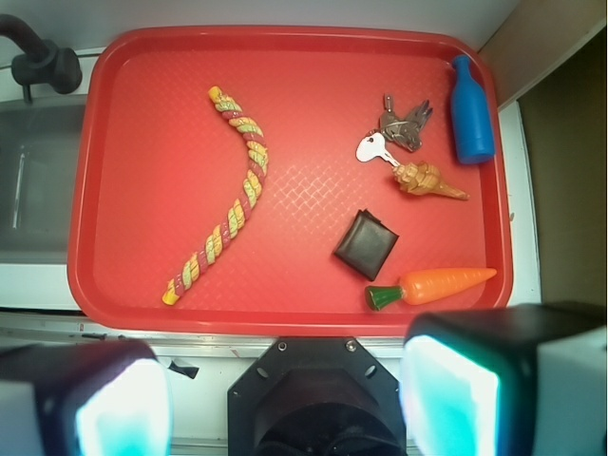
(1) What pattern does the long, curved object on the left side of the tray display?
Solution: It displays a twisted pattern of spiraling colored stripes.
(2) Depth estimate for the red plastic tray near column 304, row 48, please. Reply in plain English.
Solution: Its depth is about 314 mm.
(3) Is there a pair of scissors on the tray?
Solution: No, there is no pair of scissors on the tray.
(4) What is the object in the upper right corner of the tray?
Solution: It is a blue bottle.
